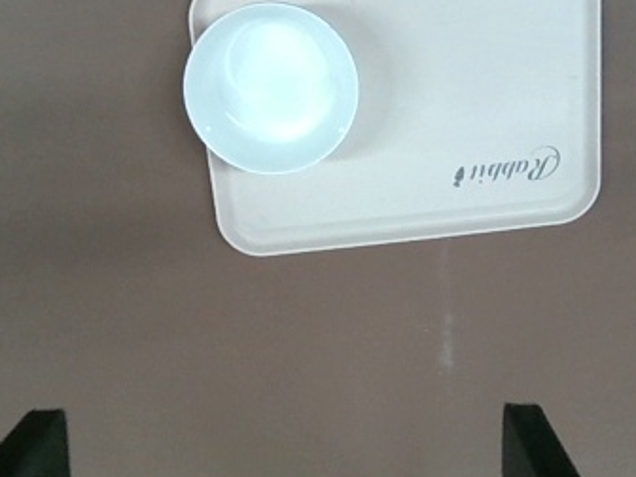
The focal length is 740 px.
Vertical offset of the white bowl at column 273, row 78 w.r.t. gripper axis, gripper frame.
Up by 7.6 centimeters
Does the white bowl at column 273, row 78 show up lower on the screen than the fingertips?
No
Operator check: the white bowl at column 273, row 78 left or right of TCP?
Left
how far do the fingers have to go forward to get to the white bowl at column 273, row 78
About 38.2 centimeters
